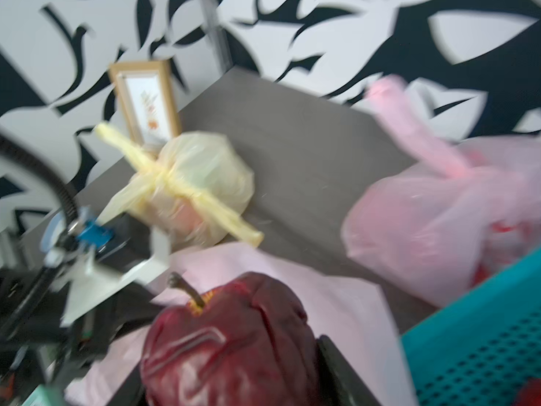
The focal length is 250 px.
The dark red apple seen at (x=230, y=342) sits 0.061 meters from the camera.
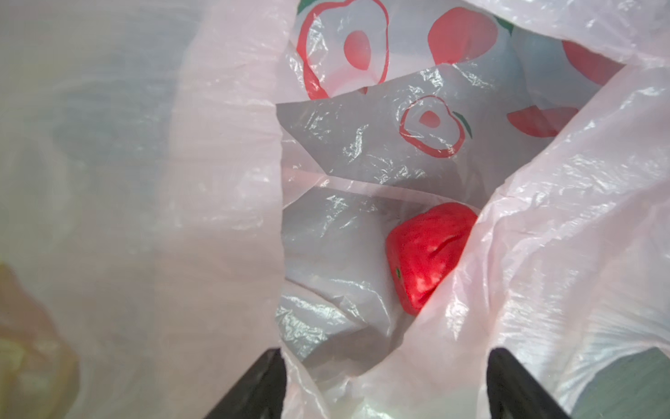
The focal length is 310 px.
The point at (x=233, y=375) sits 0.193 meters from the camera.
